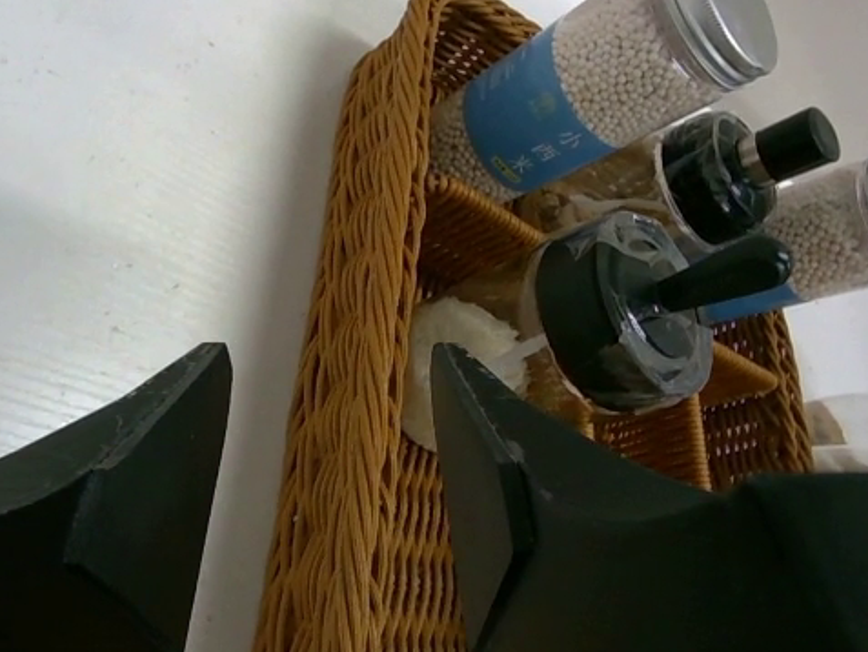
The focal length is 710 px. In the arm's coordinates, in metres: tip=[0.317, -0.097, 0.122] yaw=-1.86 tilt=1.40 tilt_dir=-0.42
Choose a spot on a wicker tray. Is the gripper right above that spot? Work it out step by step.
Wicker tray: at (361, 614)
Spot straight below the gripper: (128, 456)
Error right in the picture: about 0.048 m
Error up in the picture: about -0.047 m
Picture right, in the arm's axes = (cos(yaw), sin(yaw)) = (cos(-1.86), sin(-1.86)) = (-0.285, -0.958)
Picture up, in the arm's axes = (-sin(yaw), cos(yaw)) = (0.958, -0.285)
Move = error right * picture right + error up * picture up = 0.048 * (-0.285, -0.958) + (-0.047) * (0.958, -0.285) = (-0.059, -0.033) m
Target = tip + move = (0.317, -0.097) + (-0.059, -0.033) = (0.258, -0.130) m
Distance to move = sqrt((-0.059)^2 + (-0.033)^2) = 0.068 m
Lined up (within 0.02 m)? 0.068 >= 0.02, so no
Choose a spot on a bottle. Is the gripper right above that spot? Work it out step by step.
Bottle: at (648, 51)
Spot straight below the gripper: (128, 456)
Error right in the picture: about 0.114 m
Error up in the picture: about 0.131 m
Picture right, in the arm's axes = (cos(yaw), sin(yaw)) = (cos(-1.86), sin(-1.86)) = (-0.285, -0.958)
Picture up, in the arm's axes = (-sin(yaw), cos(yaw)) = (0.958, -0.285)
Move = error right * picture right + error up * picture up = 0.114 * (-0.285, -0.958) + 0.131 * (0.958, -0.285) = (0.093, -0.147) m
Target = tip + move = (0.317, -0.097) + (0.093, -0.147) = (0.410, -0.244) m
Distance to move = sqrt(0.093^2 + (-0.147)^2) = 0.174 m
Lined up (within 0.02 m)? 0.174 >= 0.02, so no
